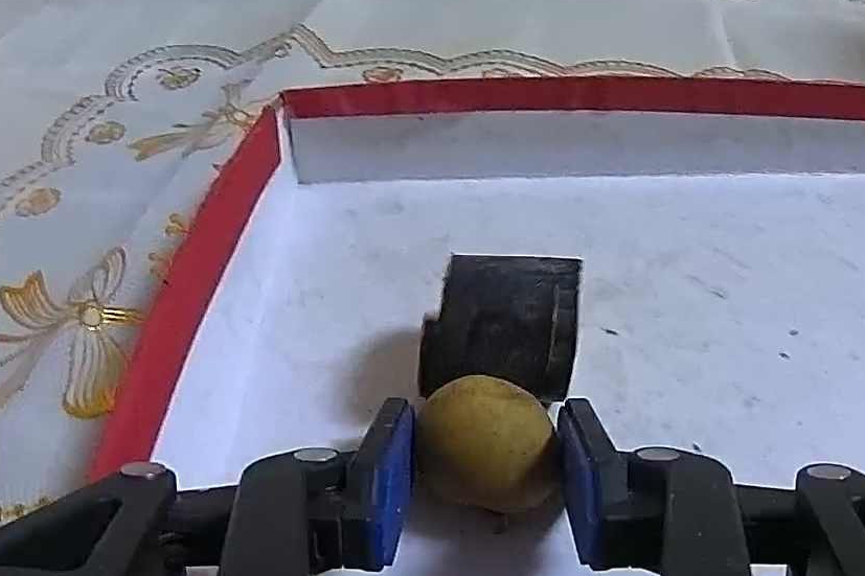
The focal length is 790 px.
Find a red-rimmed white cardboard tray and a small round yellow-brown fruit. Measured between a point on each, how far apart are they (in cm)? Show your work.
Red-rimmed white cardboard tray: at (201, 247), depth ≈ 18.9 cm
Small round yellow-brown fruit: at (488, 440), depth ≈ 13.9 cm
Difference across the image ≈ 8.0 cm
Depth difference = 18.9 − 13.9 = 5.0 cm
Total distance = √(difference across the image² + depth difference²) = √(8.0² + 5.0²) = 9.4 cm
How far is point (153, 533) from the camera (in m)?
0.081
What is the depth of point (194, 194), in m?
0.253
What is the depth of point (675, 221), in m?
0.244
